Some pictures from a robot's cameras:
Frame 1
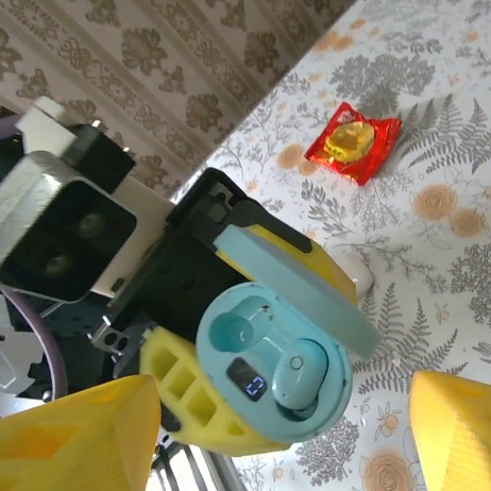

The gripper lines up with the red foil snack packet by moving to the right.
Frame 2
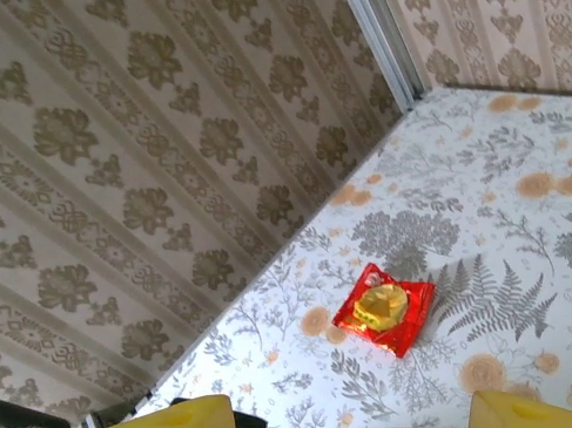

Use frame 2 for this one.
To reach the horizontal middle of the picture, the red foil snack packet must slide left.
